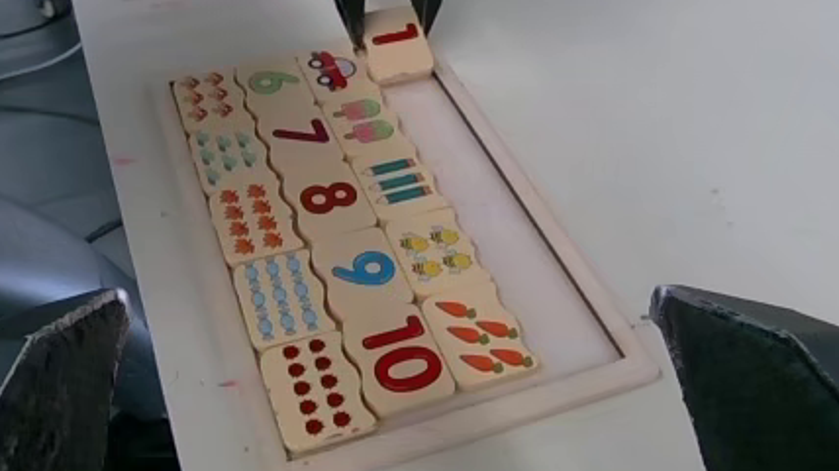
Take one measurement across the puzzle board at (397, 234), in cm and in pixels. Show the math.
Actual span ≈ 13.0 cm
Endpoints: (205, 293), (535, 193)
Span in pixels = √((535 − 205)² + (293 − 193)²) = 345 px
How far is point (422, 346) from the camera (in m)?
0.246
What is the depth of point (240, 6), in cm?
37.6
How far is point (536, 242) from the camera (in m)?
0.278
